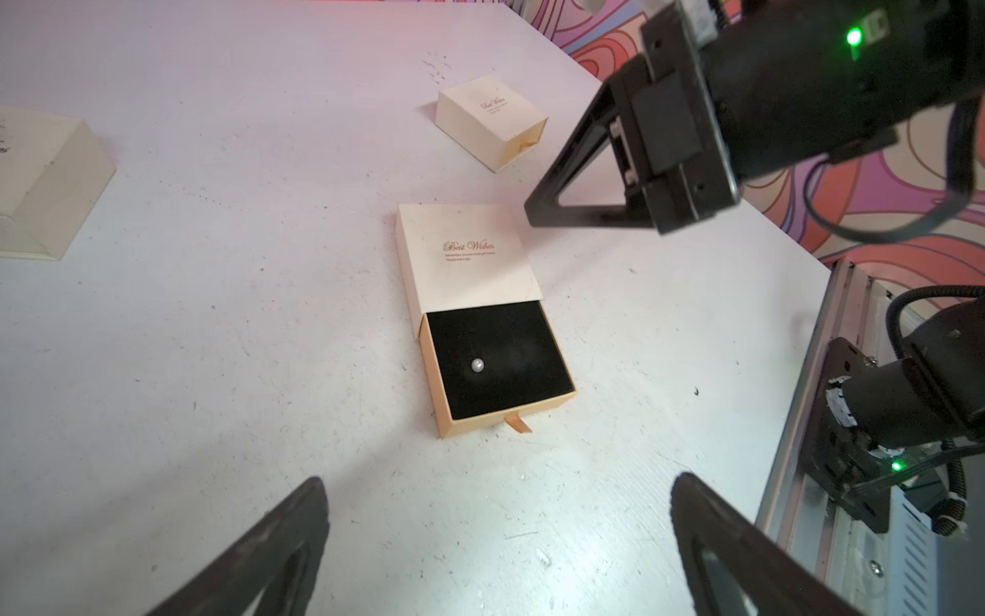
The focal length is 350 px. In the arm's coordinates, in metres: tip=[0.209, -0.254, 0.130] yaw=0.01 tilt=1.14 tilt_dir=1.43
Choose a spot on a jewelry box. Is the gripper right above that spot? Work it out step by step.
Jewelry box: pixel (469, 256)
Spot straight below the gripper: (426, 539)
Error right in the image: about 0.007 m
Error up in the image: about 0.161 m
Image right, in the arm's axes = (cos(yaw), sin(yaw)) = (cos(0.01), sin(0.01)) = (1.000, 0.010)
Image up, in the arm's axes = (-sin(yaw), cos(yaw)) = (-0.010, 1.000)
Move = error right * image right + error up * image up = 0.007 * (1.000, 0.010) + 0.161 * (-0.010, 1.000) = (0.005, 0.161) m
Target = tip + move = (0.209, -0.254) + (0.005, 0.161) = (0.214, -0.093) m
Length of the move = sqrt(0.005^2 + 0.161^2) = 0.161 m
Lined up (within 0.02 m)? 0.161 >= 0.02, so no
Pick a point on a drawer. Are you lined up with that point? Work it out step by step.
Drawer: pixel (532, 368)
Spot straight below the gripper: (426, 539)
Error right in the image: about 0.056 m
Error up in the image: about 0.088 m
Image right, in the arm's axes = (cos(yaw), sin(yaw)) = (cos(0.01), sin(0.01)) = (1.000, 0.010)
Image up, in the arm's axes = (-sin(yaw), cos(yaw)) = (-0.010, 1.000)
Move = error right * image right + error up * image up = 0.056 * (1.000, 0.010) + 0.088 * (-0.010, 1.000) = (0.055, 0.089) m
Target = tip + move = (0.209, -0.254) + (0.055, 0.089) = (0.264, -0.165) m
Length of the move = sqrt(0.055^2 + 0.089^2) = 0.105 m
Lined up (within 0.02 m)? 0.105 >= 0.02, so no
